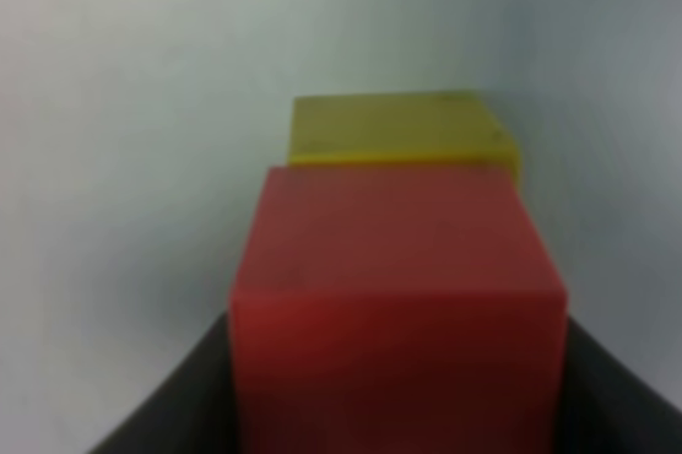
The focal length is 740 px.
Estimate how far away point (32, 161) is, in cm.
16.2
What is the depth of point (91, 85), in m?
0.158
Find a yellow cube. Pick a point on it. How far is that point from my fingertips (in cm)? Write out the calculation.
Where the fingertips would meet: at (379, 354), depth ≈ 12.0 cm
Yellow cube: at (390, 128), depth ≈ 14.4 cm
Forward = object depth − fingertip depth = 14.4 − 12.0 = 2.4 cm
Right of the fingertips ≈ 0.3 cm
Down from the fingertips ≈ -3.8 cm
Straight-line distance = √(forward² + right² + down²) = √(2.4² + 0.3² + (-3.8)²) = 4.5 cm
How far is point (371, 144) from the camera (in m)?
0.136
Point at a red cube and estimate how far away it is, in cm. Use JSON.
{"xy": [395, 295], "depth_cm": 9.7}
